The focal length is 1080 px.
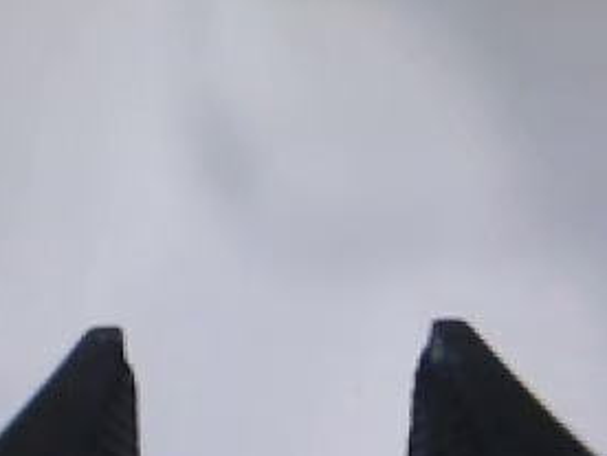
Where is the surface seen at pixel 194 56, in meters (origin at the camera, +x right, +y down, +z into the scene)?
(-0.036, -0.056, 0.349)

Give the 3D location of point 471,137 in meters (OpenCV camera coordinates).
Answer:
(0.053, -0.028, 0.340)

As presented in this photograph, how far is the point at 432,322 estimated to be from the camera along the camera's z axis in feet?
1.133

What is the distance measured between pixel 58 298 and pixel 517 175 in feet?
0.513

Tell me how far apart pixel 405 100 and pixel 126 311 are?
11.6 cm

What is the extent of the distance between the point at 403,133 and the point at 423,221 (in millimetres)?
29

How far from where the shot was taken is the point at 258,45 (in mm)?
346

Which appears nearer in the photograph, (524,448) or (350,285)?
(524,448)

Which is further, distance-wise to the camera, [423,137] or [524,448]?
[423,137]

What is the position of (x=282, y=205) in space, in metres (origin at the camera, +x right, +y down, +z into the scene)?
(-0.007, -0.007, 0.350)

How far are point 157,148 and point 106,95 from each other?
2.5cm

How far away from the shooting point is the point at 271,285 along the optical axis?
0.353m

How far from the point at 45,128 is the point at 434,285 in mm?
138

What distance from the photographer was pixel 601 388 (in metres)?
0.342

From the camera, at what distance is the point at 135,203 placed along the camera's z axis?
0.357 meters

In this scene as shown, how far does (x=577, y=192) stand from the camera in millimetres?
337

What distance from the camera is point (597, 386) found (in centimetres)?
34.2

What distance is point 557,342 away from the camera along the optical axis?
342 millimetres

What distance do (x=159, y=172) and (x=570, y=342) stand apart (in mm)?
141

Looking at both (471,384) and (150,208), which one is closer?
(471,384)

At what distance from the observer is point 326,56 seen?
1.127 ft
